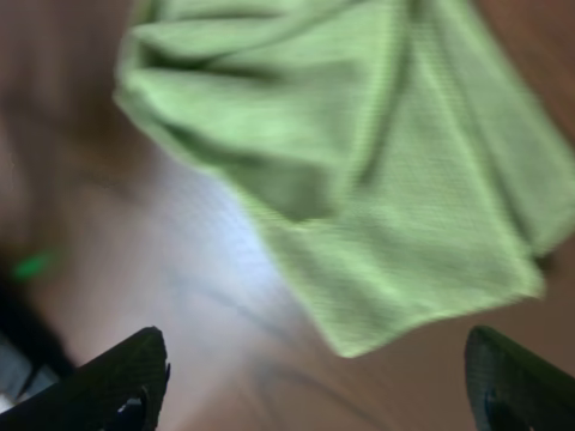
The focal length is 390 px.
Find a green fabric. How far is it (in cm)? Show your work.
Location: (352, 105)
Opposite edges: (255, 225), (483, 24)
Size in the image = sqrt((483 - 255)^2 + (225 - 24)^2) = 304 px
Actual size: about 16.6 cm
Distance from the camera = focal length * actual size / size in the image = 390 * 16.6 / 304 = 21.3 cm
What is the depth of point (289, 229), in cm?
24.6
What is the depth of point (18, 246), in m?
0.34
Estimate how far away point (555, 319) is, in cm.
20.6
